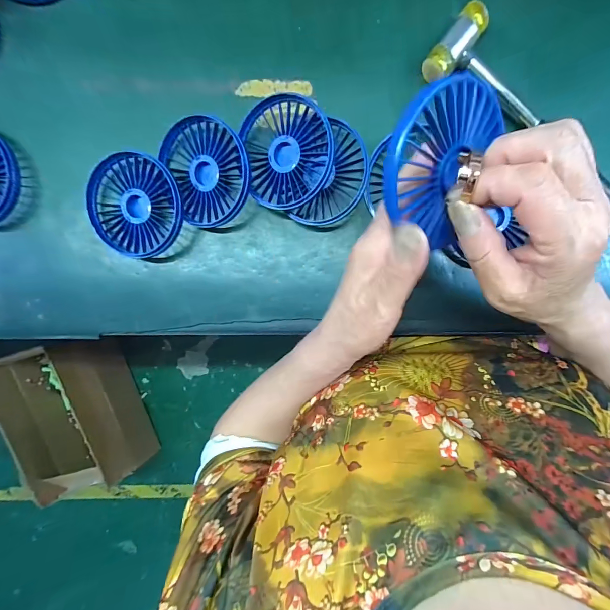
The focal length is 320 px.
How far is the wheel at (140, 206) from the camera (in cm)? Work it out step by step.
Opposite edges: (134, 151), (134, 258)
Physical size ≈ 9.7 cm
Size in the image = 258 − 151 = 107 px
Depth = focal length × physical size ÷ size in the image = 320 × 9.7 ÷ 107 = 29.0 cm
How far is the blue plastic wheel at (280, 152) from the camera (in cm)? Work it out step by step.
Opposite edges: (286, 93), (286, 211)
Physical size ≈ 10.3 cm
Size in the image = 211 − 93 = 118 px
Depth = focal length × physical size ÷ size in the image = 320 × 10.3 ÷ 118 = 27.9 cm
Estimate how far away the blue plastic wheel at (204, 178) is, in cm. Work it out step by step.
Opposite edges: (202, 115), (202, 228)
Physical size ≈ 10.1 cm
Size in the image = 228 − 115 = 113 px
Depth = focal length × physical size ÷ size in the image = 320 × 10.1 ÷ 113 = 28.6 cm
